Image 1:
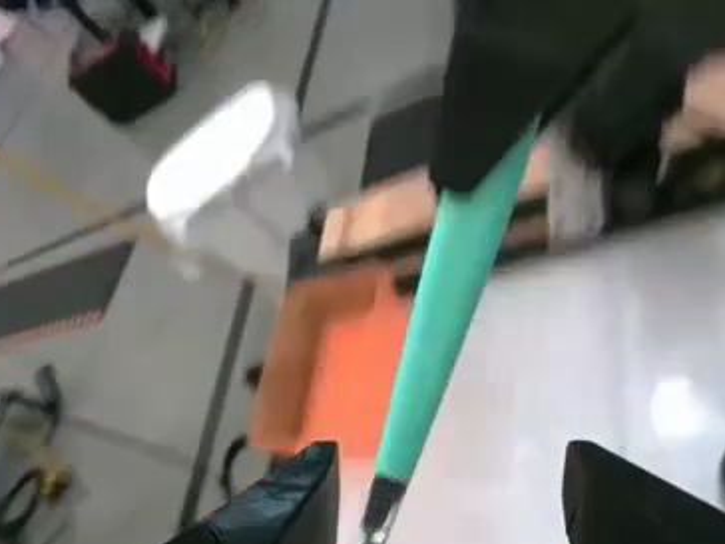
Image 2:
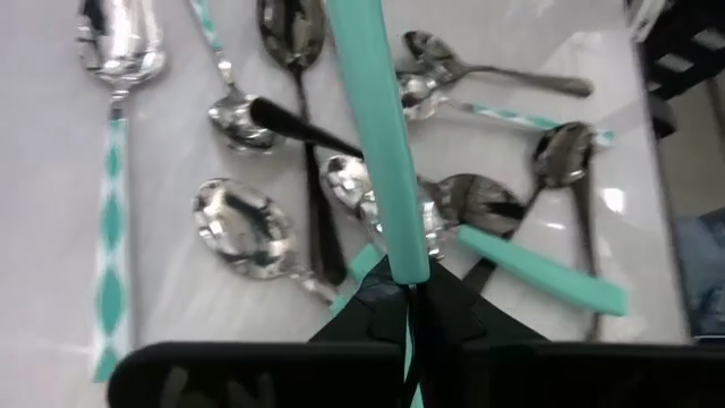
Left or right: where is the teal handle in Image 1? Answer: right
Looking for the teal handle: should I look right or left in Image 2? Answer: right
